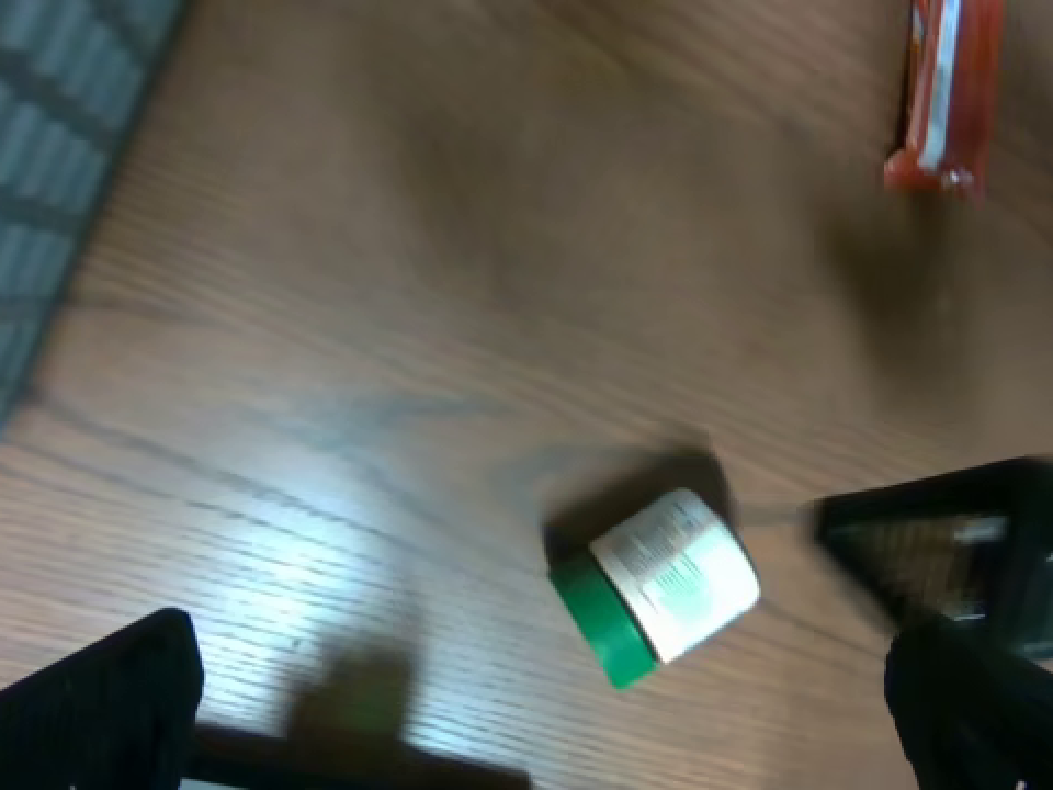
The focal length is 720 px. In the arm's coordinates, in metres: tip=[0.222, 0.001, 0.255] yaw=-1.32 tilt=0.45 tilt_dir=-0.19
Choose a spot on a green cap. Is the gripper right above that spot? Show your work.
Green cap: at (604, 617)
Where the gripper would land: (428, 433)
Error right in the image ≈ 0.074 m
Error up in the image ≈ -0.076 m
Image right, in the arm's axes = (cos(yaw), sin(yaw)) = (cos(-1.32), sin(-1.32)) = (0.248, -0.969)
Image up, in the arm's axes = (-sin(yaw), cos(yaw)) = (0.969, 0.248)
Move = error right · image right + error up · image up = 0.074 · (0.248, -0.969) + (-0.076) · (0.969, 0.248) = (-0.055, -0.091) m
Goal = tip + move = (0.222, 0.001) + (-0.055, -0.091) = (0.167, -0.090) m
Distance to move = √((-0.055)² + (-0.091)²) = 0.106 m
Lined up (within 0.02 m)? 0.106 ≥ 0.02, so no
